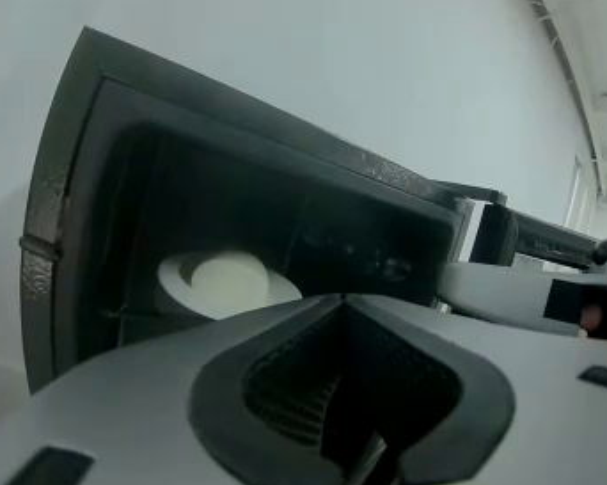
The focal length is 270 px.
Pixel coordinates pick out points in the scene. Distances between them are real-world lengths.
Q: How far is point (245, 107) to point (123, 103)? Roughly is fine. Reply in plain English.
A: 6 cm
Q: Estimate how far from the lens point (137, 96) is. Roughly is fine. Reply in plain English.
A: Somewhere near 10 cm.
Q: What's the camera's distance to point (123, 103)? Roughly is fine. Reply in plain English.
A: I'd say 10 cm.
Q: Camera distance of point (123, 95)? Roughly is fine. Reply in plain English.
A: About 10 cm from the camera.
Q: For this image, determine the depth of point (178, 100). Roughly is fine. Reply in plain English.
A: Its depth is about 11 cm.
